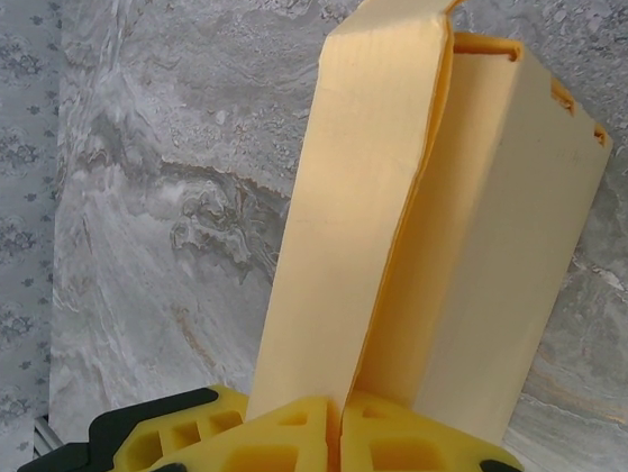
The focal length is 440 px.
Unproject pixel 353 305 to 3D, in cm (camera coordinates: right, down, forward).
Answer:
(0.8, 1.4, 8.5)

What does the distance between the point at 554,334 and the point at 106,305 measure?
0.417 meters

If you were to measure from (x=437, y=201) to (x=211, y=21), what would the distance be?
11.52 inches

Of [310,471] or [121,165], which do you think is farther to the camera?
[121,165]

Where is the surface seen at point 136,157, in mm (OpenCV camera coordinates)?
(-160, -70, 403)

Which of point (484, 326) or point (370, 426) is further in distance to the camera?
point (484, 326)

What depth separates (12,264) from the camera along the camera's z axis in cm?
59.4

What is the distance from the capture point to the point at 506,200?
0.316 ft

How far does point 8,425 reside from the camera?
23.69 inches

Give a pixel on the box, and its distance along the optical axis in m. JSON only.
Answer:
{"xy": [474, 226], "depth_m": 0.088}

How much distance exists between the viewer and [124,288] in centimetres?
41.7

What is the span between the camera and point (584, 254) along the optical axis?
0.151 metres

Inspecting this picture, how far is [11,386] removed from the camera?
0.602 m

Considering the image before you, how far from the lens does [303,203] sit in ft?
0.325

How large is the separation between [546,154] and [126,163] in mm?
392

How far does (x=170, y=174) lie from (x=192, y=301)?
105 millimetres

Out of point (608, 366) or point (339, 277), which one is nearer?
point (339, 277)

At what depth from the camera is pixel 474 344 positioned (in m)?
0.111
